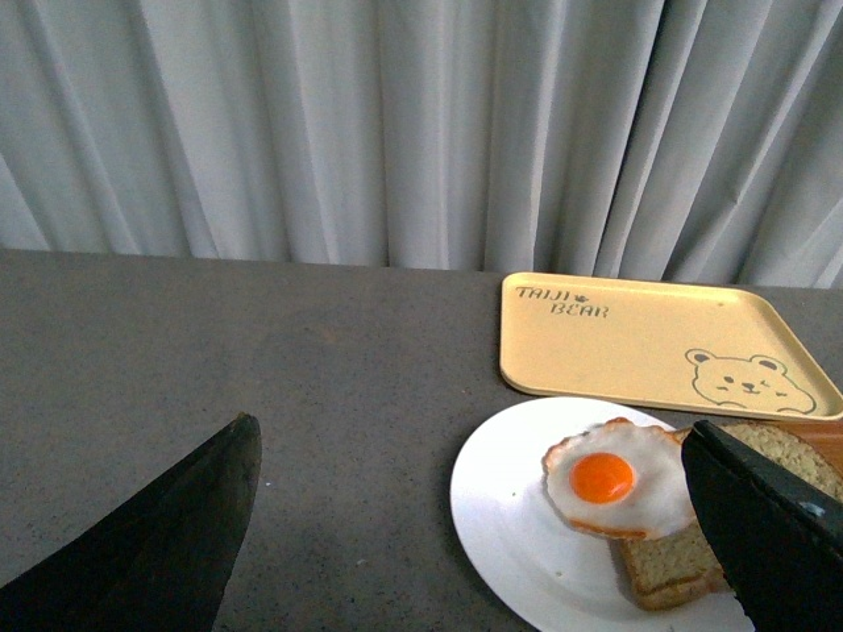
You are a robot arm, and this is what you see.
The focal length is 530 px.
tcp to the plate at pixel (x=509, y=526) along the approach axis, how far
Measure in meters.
0.163 meters
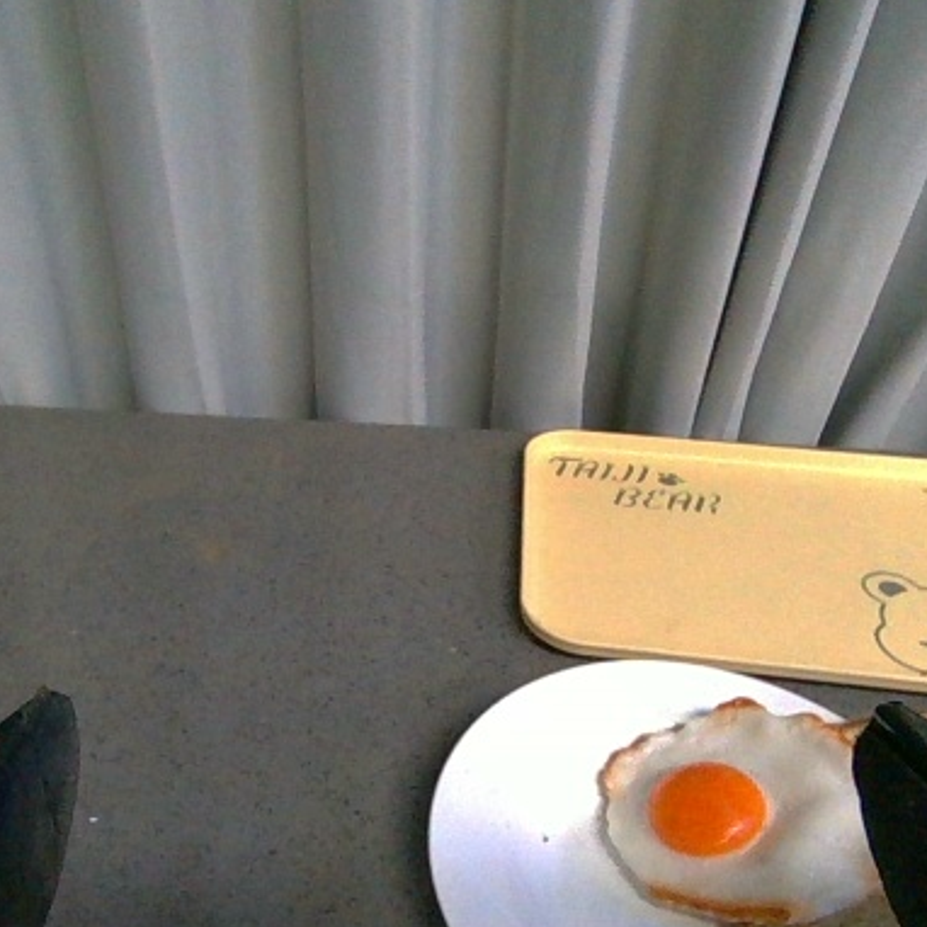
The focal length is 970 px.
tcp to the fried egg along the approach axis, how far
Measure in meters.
0.180 meters
